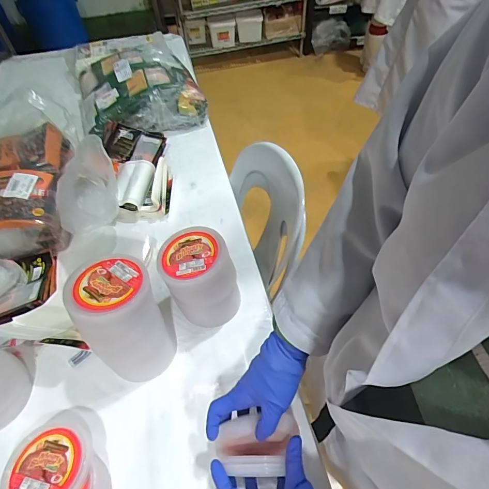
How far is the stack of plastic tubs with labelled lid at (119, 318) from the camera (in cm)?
56.1
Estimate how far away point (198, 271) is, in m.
0.570
